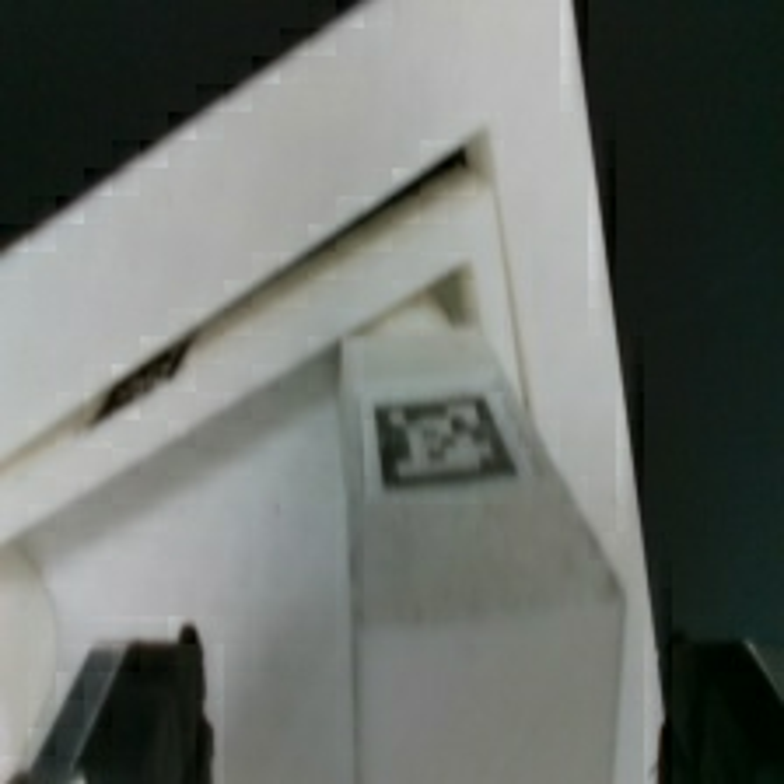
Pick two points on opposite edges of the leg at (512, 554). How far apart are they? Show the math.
Physical span ≈ 3.0 cm
Edges: (353, 562), (601, 551)
Span in pixels = √((601 - 353)² + (562 - 551)²) = 248 px
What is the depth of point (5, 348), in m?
0.107
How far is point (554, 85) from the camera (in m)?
0.111
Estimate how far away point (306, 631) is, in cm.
15.7
